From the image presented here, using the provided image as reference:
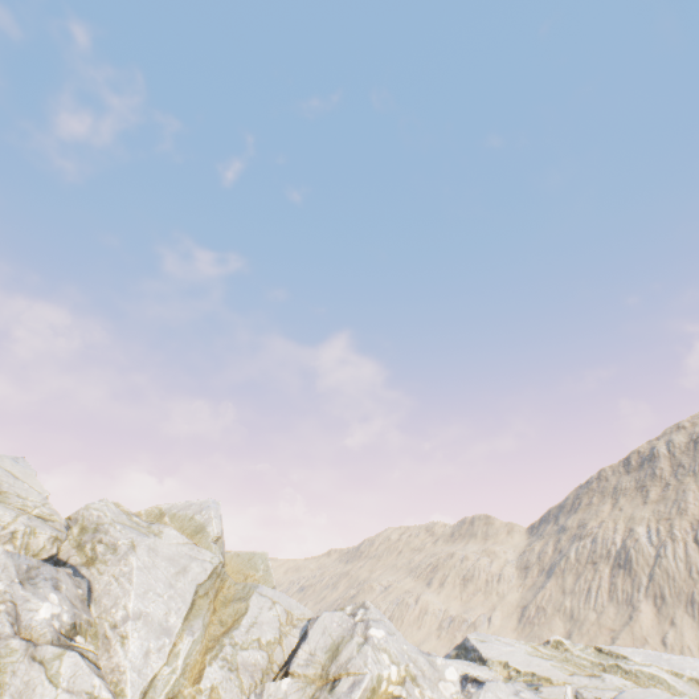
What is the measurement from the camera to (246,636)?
19.2 meters

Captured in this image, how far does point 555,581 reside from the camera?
73519 mm

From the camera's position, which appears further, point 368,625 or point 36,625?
point 368,625

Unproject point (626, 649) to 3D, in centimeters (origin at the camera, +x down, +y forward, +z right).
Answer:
(1879, 2682, 1755)

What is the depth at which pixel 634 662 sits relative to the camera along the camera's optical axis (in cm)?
2550

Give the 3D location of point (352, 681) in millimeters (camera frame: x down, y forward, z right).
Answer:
(12202, 16178, 180)

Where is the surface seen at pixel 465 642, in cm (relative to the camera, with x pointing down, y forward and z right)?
(1965, 2908, 790)

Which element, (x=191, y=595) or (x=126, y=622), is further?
(x=191, y=595)

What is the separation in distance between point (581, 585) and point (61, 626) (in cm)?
7616

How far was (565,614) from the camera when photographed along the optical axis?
64.7 metres

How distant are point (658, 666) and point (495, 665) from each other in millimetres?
9383

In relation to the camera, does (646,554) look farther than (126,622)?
Yes

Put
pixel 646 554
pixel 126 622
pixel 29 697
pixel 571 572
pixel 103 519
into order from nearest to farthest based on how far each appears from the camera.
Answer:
pixel 29 697 < pixel 126 622 < pixel 103 519 < pixel 646 554 < pixel 571 572

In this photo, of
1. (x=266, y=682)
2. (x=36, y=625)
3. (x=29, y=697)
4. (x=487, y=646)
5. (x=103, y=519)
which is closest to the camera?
(x=29, y=697)

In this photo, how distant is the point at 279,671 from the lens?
18804 millimetres

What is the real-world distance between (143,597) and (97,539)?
400 cm

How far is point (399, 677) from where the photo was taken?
1722 cm

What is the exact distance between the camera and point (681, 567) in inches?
2320

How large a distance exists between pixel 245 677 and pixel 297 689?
8.12ft

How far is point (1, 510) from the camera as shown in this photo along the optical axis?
1887cm

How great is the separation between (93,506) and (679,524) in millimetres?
81263

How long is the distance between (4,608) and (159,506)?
8.76 meters

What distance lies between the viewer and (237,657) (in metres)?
18.3
